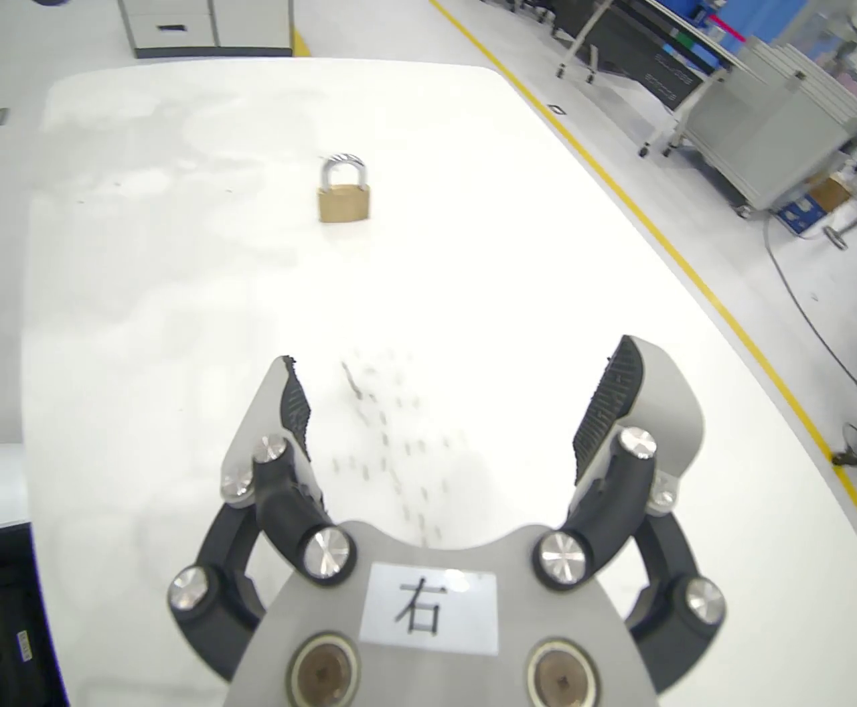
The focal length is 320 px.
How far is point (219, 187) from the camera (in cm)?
27.7
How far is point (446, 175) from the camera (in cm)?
35.3
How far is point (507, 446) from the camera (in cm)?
22.5
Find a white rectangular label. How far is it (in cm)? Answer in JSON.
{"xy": [415, 607], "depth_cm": 5.0}
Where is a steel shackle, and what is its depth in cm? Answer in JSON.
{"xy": [331, 163], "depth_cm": 25.3}
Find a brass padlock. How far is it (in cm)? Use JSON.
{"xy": [340, 202], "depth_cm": 27.2}
